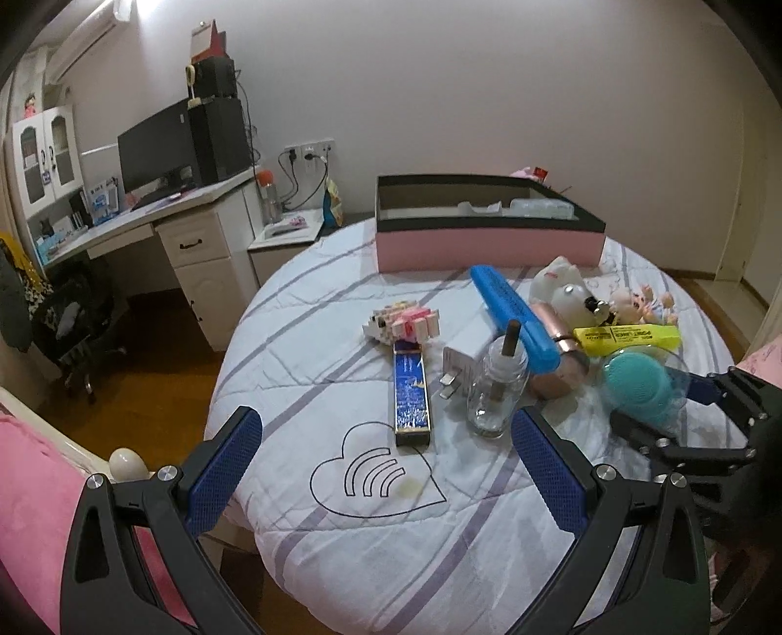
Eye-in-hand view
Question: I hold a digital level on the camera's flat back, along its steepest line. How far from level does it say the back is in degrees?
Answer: 52

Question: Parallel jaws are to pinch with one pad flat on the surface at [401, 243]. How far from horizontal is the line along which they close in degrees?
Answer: 3

